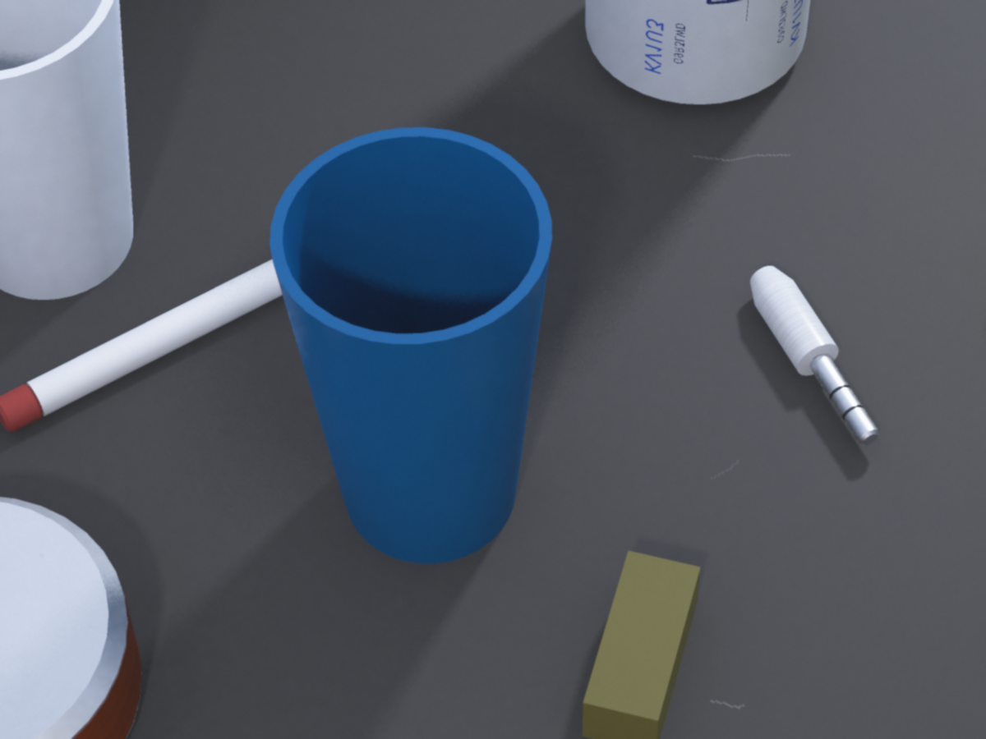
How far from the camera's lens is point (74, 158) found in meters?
0.65

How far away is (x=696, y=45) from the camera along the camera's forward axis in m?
0.71

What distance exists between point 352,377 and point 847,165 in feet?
0.72

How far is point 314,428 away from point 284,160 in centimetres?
10.1

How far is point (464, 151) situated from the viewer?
587 millimetres

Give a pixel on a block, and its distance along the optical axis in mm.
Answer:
(641, 649), 606 mm

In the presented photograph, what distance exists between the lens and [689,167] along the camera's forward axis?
726 mm

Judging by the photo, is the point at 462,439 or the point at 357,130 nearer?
the point at 462,439

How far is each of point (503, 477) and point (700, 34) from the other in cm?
16.4

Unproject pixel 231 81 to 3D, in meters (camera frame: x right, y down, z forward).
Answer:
(-0.082, -0.090, 0.750)

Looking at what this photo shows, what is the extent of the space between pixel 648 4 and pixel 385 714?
0.23 m

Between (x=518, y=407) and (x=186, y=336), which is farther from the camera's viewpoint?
(x=186, y=336)

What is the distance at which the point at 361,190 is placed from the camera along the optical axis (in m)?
0.60

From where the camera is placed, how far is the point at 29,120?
24.76 inches

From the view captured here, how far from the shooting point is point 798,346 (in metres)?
0.67

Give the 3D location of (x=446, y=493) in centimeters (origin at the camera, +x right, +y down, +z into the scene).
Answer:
(-1.2, 3.1, 61.1)

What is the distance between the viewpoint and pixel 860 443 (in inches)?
25.88

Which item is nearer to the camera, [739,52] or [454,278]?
[454,278]

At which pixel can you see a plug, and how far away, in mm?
(808,345), 669 mm
